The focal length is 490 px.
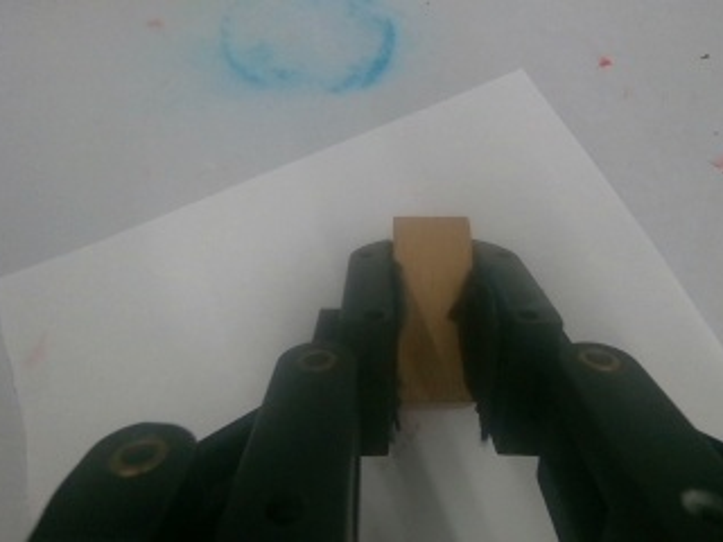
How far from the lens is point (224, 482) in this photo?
6.5cm

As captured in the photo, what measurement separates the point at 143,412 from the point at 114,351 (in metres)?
0.015

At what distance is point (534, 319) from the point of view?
0.075m

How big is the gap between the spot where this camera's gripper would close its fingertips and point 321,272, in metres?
0.026

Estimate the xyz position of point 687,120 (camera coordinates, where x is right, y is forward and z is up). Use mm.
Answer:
(91, 131, 42)

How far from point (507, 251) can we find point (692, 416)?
5.9cm

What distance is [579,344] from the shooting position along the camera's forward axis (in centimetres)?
7.3

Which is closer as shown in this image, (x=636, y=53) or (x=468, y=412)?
(x=468, y=412)

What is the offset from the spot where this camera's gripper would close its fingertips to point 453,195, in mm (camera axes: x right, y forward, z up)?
(8, 11, 25)

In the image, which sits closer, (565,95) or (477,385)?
(477,385)

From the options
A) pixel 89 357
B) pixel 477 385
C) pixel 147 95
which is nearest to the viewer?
pixel 477 385

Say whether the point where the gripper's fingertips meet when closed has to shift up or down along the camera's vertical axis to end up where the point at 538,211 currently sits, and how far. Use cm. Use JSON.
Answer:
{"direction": "up", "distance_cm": 2.2}

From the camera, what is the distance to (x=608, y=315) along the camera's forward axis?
0.369 feet

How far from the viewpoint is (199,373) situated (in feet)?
0.353

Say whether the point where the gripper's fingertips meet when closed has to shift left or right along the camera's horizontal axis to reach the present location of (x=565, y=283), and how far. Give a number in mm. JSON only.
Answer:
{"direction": "right", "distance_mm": 34}

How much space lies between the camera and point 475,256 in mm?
94

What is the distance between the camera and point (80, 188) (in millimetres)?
122

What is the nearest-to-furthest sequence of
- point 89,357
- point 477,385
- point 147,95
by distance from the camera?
point 477,385
point 89,357
point 147,95

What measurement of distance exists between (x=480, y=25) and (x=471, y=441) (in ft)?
0.376

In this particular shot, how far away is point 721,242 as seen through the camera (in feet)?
0.391

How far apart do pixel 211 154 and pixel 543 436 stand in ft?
0.328

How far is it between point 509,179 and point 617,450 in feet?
0.275

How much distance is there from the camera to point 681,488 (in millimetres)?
48

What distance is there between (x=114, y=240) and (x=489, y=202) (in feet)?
0.297

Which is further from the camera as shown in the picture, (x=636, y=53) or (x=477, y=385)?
(x=636, y=53)

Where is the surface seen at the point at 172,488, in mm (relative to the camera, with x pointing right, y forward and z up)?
(-21, 55, -24)

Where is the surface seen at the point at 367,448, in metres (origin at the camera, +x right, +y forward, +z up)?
(0.001, 0.078, -0.028)
